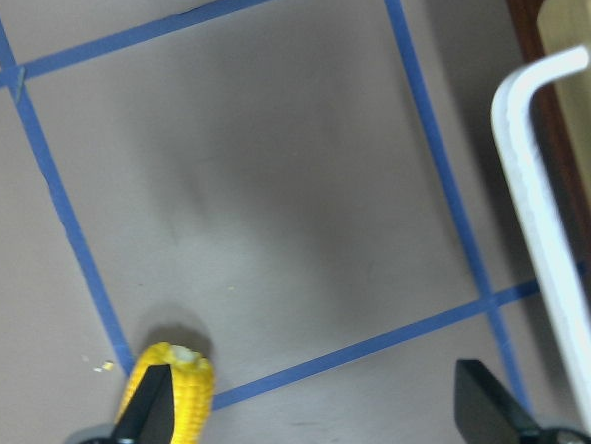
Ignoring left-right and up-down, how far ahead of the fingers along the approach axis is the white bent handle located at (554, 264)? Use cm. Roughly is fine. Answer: 1 cm
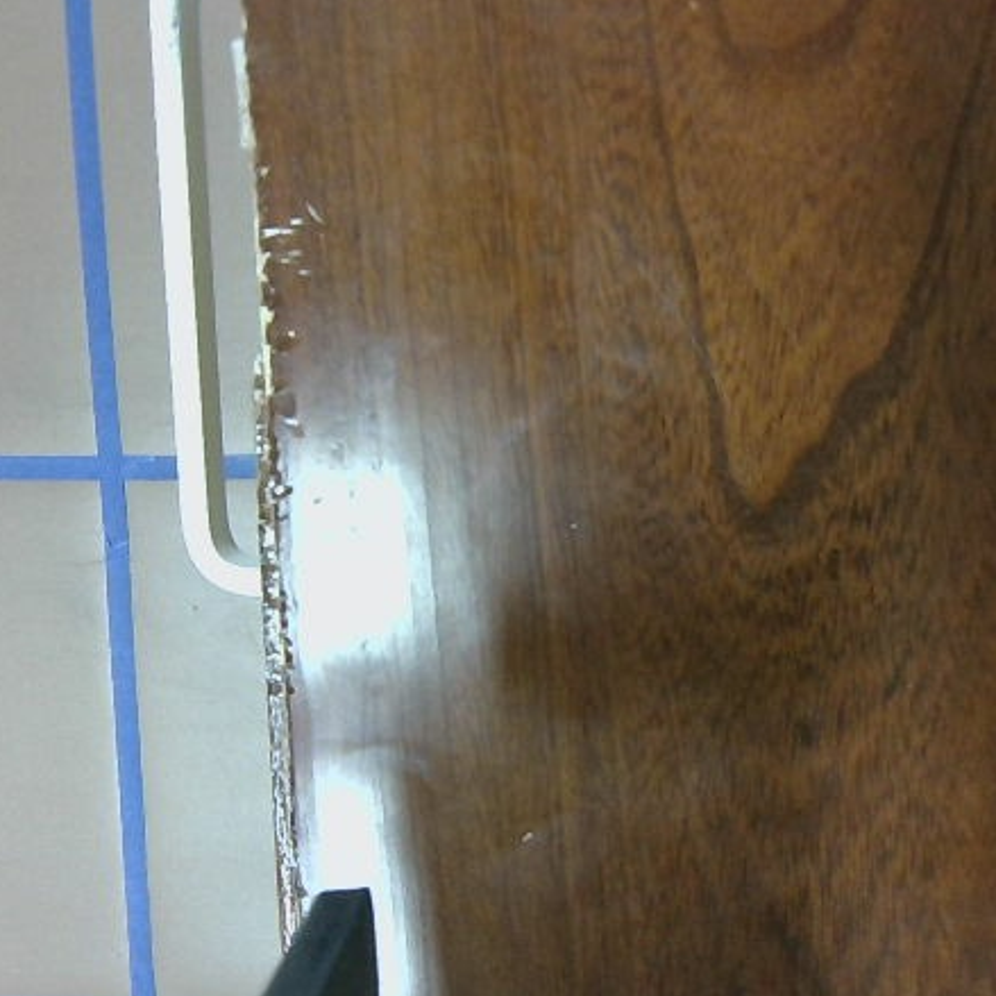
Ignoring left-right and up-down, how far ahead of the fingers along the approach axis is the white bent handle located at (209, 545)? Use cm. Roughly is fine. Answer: 12 cm
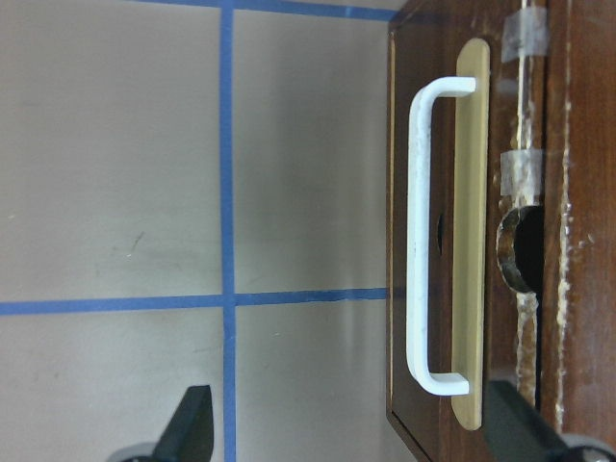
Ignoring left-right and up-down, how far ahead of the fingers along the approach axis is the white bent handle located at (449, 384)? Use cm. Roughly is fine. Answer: 7 cm
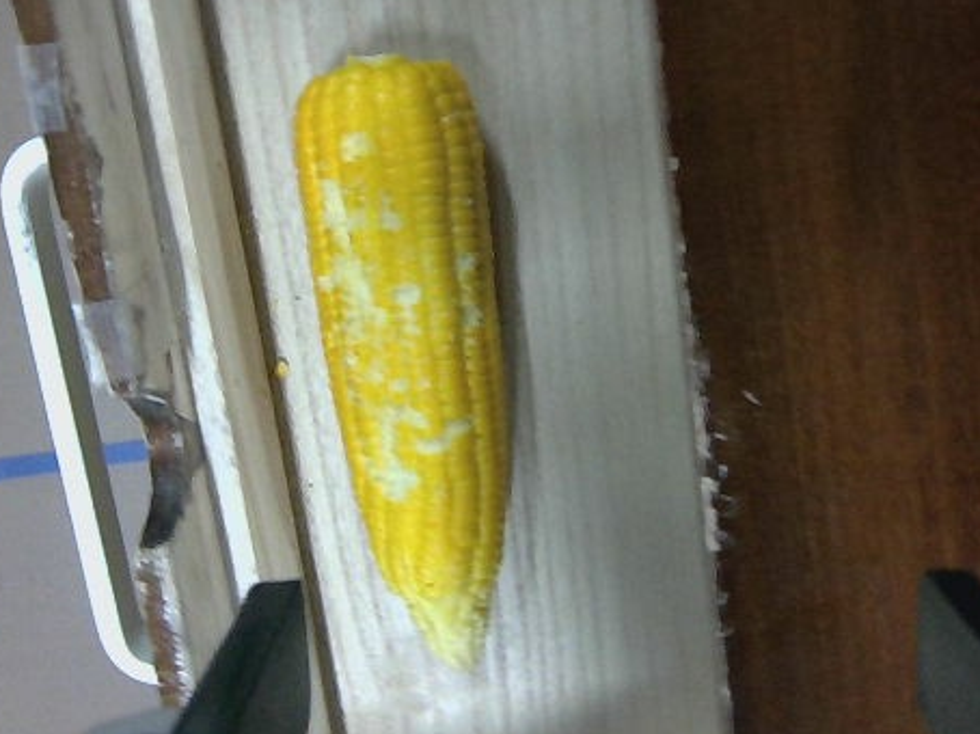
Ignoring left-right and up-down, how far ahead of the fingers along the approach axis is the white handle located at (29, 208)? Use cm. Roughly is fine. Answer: 12 cm
